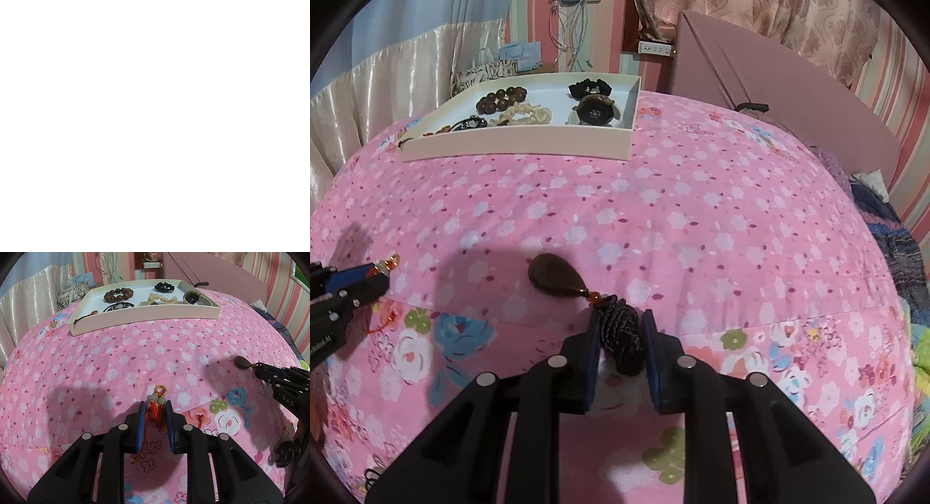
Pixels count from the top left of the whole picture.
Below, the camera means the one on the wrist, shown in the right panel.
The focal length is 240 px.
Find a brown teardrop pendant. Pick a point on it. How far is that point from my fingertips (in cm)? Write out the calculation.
Where the fingertips would meet: pixel (622, 320), depth ≈ 12.9 cm
Brown teardrop pendant: pixel (554, 276), depth ≈ 13.6 cm
Ahead = object depth - fingertip depth = 13.6 - 12.9 = 0.7 cm
Right of the fingertips ≈ -3.9 cm
Down from the fingertips ≈ -2.4 cm
Distance = √(ahead² + right² + down²) = √(0.7² + (-3.9)² + (-2.4)²) = 4.6 cm
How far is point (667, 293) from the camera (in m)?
0.137
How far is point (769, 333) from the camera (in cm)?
12.2
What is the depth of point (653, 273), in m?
0.145
